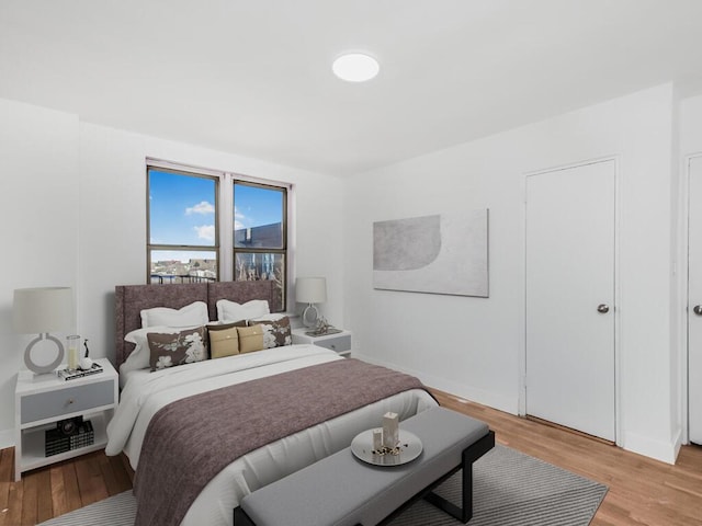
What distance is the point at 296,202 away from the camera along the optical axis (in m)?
4.49

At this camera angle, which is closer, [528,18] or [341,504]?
[341,504]

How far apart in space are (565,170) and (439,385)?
2363 millimetres

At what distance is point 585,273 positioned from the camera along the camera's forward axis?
286cm

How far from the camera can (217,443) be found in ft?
5.56

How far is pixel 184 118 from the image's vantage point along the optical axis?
3.02 meters

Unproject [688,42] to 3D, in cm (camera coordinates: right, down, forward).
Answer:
(183, -120, 201)

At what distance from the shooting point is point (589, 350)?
2.85 m

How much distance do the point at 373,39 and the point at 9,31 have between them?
1.88m

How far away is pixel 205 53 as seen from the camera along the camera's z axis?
2102mm

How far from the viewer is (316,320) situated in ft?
14.7

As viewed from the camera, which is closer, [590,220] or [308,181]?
[590,220]

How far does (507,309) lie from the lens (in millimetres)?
3344

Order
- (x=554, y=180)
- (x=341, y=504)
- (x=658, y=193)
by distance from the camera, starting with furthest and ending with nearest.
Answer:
1. (x=554, y=180)
2. (x=658, y=193)
3. (x=341, y=504)

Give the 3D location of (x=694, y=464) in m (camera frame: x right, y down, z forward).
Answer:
(2.28, 1.33, 2.46)

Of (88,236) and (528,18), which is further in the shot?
(88,236)

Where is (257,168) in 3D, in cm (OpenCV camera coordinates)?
(-105, -107, 416)

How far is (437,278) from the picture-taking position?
12.7 ft

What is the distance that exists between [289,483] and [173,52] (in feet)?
7.55

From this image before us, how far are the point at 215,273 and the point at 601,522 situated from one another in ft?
11.8

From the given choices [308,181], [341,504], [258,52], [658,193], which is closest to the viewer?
[341,504]

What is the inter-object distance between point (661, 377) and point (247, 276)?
12.2ft

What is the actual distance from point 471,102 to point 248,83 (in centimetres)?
159
